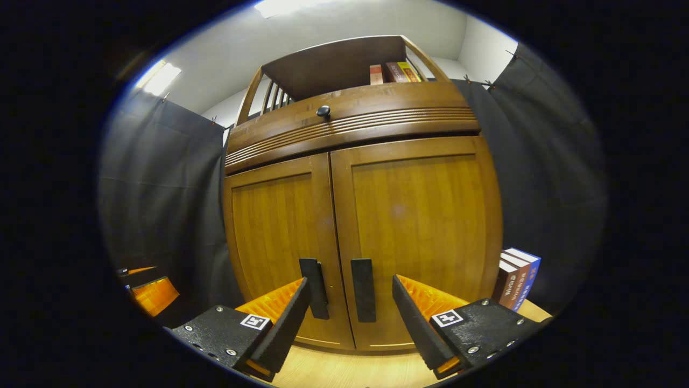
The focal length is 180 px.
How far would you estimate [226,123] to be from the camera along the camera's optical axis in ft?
4.24

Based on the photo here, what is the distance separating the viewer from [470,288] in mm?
208

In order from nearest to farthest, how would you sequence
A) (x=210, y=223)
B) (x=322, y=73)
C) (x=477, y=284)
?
1. (x=477, y=284)
2. (x=322, y=73)
3. (x=210, y=223)

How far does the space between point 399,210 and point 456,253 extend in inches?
5.11

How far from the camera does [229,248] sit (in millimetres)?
345

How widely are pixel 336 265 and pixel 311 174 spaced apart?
19.2cm

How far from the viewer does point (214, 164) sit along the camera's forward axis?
3.225 feet

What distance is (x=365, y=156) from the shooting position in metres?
0.28

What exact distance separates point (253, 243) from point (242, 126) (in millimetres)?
350

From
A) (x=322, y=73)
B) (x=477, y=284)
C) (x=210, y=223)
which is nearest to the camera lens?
(x=477, y=284)

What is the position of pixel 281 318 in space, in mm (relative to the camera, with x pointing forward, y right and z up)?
(77, -40, -86)

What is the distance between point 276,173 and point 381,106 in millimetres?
256

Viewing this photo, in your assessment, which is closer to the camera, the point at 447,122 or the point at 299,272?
the point at 447,122

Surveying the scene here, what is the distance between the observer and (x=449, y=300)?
0.271 feet

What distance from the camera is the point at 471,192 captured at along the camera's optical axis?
227 millimetres

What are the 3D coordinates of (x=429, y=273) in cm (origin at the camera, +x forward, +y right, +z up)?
(23.8, 14.0, -14.3)

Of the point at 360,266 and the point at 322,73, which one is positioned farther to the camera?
the point at 322,73

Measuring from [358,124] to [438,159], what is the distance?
6.22 inches

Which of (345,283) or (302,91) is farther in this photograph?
(302,91)

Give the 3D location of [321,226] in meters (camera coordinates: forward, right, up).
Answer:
(0.295, -0.042, -0.056)

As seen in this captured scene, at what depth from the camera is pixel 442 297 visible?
0.291ft

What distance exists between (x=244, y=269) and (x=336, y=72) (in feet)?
2.98

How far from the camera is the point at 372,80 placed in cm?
44.9
